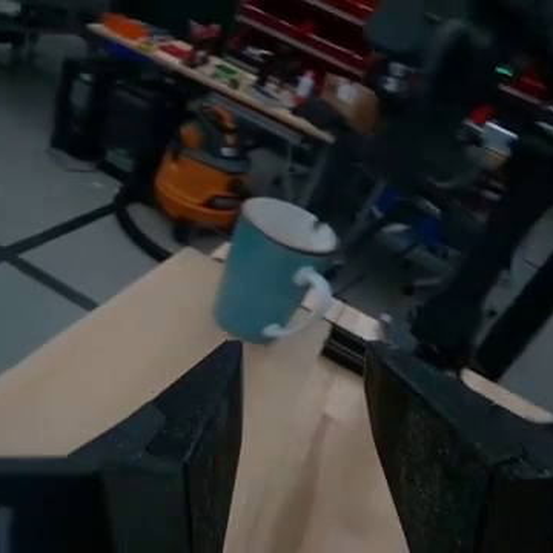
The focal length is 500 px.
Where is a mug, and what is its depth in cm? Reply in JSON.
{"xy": [283, 245], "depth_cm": 43.2}
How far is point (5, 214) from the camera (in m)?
2.244
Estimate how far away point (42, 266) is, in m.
2.047
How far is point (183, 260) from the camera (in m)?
0.572
